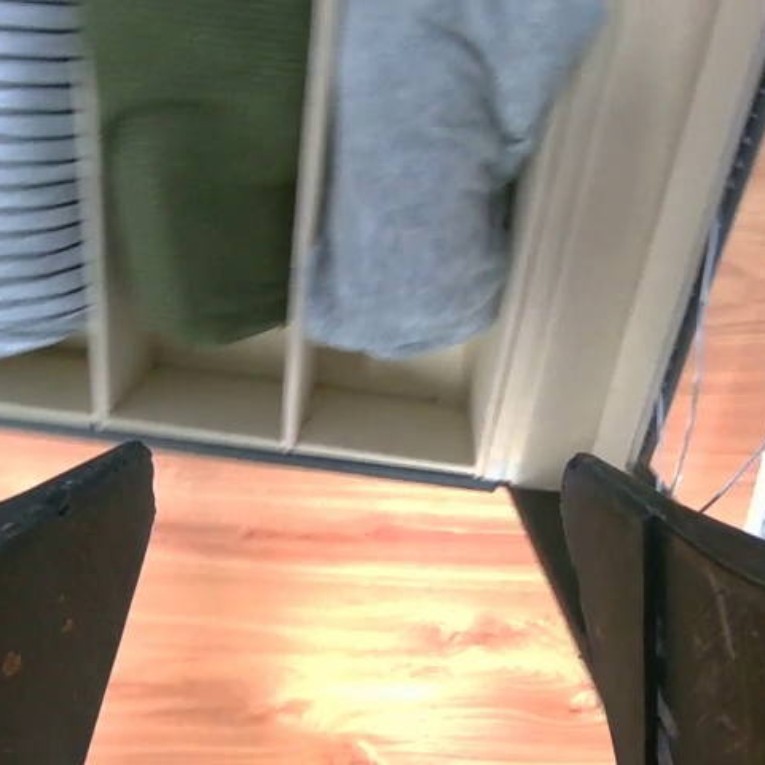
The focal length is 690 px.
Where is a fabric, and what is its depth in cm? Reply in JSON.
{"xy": [200, 59], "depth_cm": 16.0}
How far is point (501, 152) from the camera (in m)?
0.178
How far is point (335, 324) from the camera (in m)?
0.192
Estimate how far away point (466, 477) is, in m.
0.213
